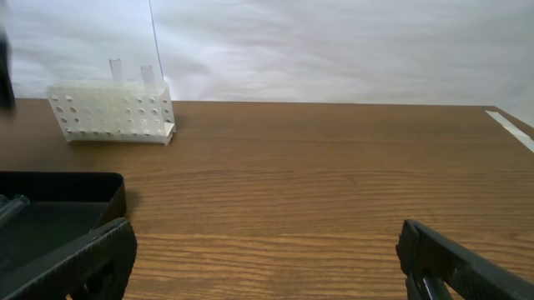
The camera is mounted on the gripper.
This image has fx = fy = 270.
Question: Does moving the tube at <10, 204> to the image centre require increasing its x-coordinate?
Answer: yes

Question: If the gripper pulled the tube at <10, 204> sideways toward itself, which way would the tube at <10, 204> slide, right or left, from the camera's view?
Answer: right

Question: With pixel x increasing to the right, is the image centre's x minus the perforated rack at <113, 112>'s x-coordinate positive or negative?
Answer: positive

